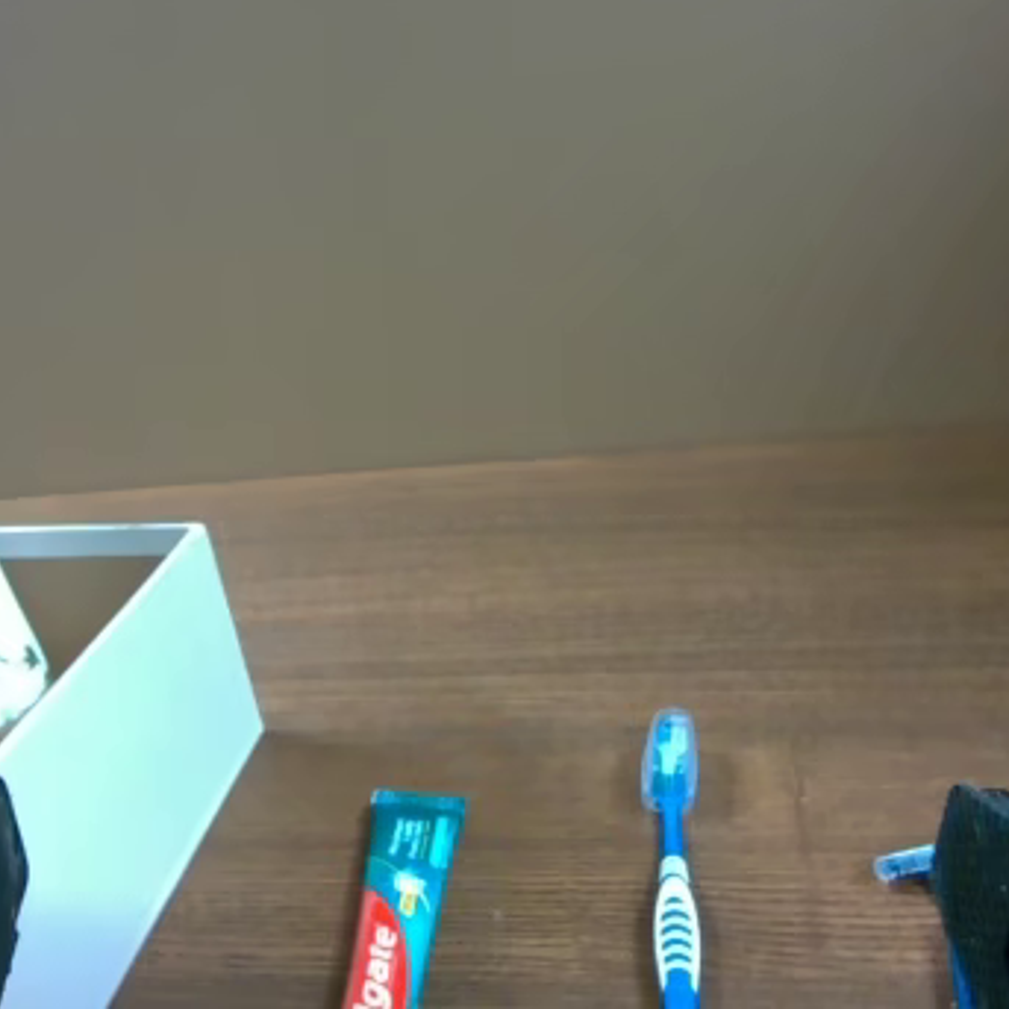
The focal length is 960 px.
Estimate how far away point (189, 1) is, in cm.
51.7
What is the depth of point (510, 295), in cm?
58.2
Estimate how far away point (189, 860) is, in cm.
34.5
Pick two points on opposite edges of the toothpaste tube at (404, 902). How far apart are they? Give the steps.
Physical size ≈ 2.5 cm
Edge pixels: (361, 897), (440, 907)
Size in the image = √((440 - 361)² + (907 - 897)²) = 80 px
